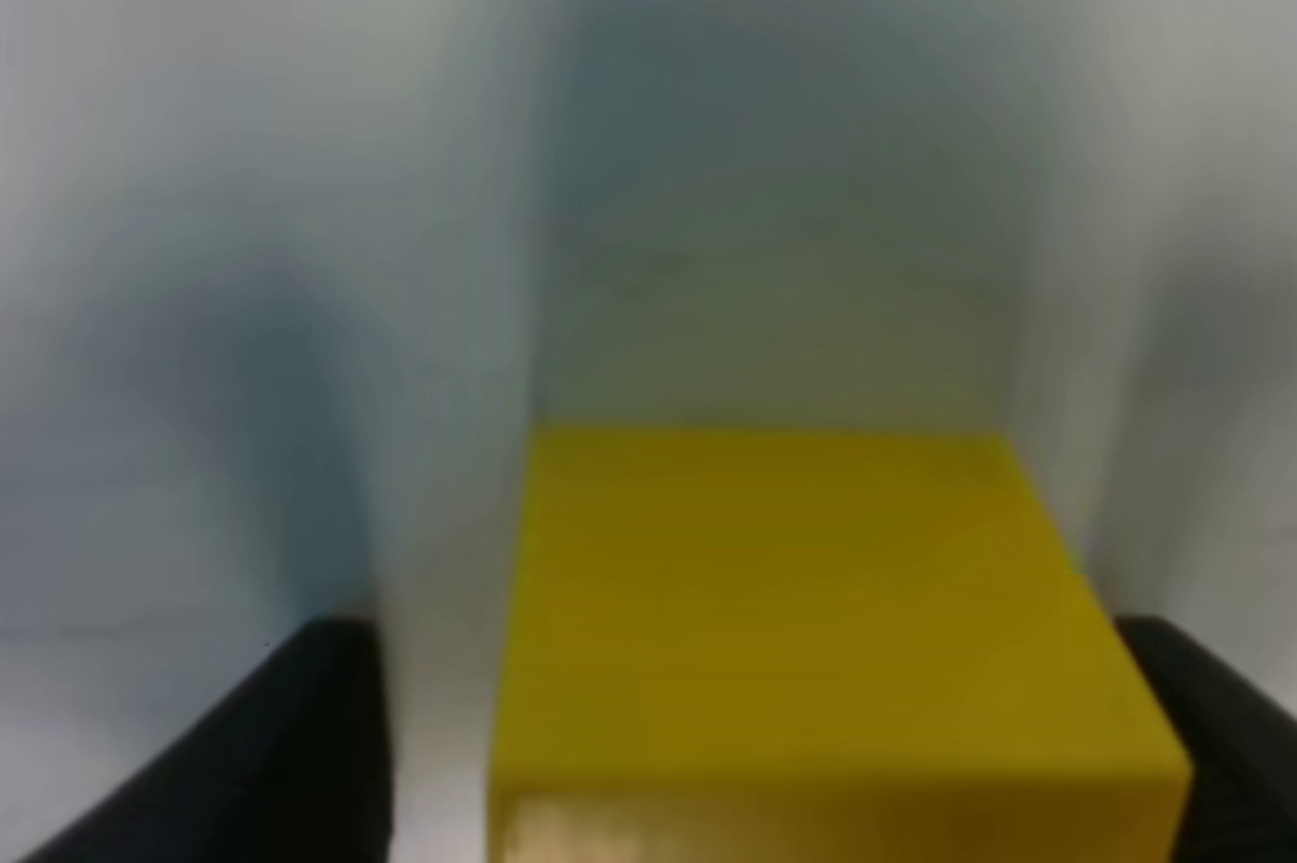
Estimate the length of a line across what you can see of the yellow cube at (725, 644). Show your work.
True size ≈ 4.3 cm
Endpoints: (507, 644), (1121, 644)
Size in the image = 1121 - 507 = 614 px
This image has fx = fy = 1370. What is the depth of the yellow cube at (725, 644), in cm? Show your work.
Distance = focal length · true size / size in the image = 1370 · 4.3 / 614 = 9.6 cm
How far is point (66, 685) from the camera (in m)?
0.12
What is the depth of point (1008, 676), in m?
0.09
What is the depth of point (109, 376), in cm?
10.4
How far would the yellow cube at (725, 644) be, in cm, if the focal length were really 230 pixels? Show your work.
Distance = focal length · true size / size in the image = 230 · 4.3 / 614 = 1.6 cm
